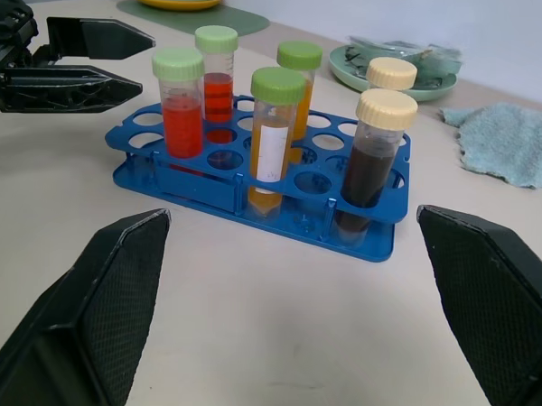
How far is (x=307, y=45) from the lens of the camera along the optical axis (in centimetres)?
27.7

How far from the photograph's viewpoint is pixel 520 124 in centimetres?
39.3

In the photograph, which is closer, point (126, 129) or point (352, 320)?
point (352, 320)

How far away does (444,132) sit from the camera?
1.459ft

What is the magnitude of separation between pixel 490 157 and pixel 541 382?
1.283ft

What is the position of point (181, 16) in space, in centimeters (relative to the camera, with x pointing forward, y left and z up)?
(73.3, 18.9, 39.3)

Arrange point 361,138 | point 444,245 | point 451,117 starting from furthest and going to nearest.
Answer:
1. point 451,117
2. point 361,138
3. point 444,245

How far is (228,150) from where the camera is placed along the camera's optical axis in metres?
0.29

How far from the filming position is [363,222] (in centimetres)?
25.8

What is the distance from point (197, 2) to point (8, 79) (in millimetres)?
618

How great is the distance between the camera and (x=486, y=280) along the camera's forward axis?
7.3 cm

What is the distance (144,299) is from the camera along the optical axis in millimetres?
80

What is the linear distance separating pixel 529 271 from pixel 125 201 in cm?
28.7

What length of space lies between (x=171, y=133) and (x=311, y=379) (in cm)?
18.7

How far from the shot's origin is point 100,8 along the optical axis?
0.74 metres

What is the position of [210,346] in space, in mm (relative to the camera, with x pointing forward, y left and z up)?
(209, 36, -85)

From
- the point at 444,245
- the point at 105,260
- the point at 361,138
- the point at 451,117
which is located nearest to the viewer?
the point at 105,260

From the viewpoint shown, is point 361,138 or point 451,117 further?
point 451,117

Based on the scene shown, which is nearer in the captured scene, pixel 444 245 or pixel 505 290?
pixel 505 290

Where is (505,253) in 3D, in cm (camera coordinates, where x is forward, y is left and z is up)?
(7.0, -4.5, -1.0)

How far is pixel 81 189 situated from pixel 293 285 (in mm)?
197

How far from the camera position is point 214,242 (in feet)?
0.90

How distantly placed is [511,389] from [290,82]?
185 mm
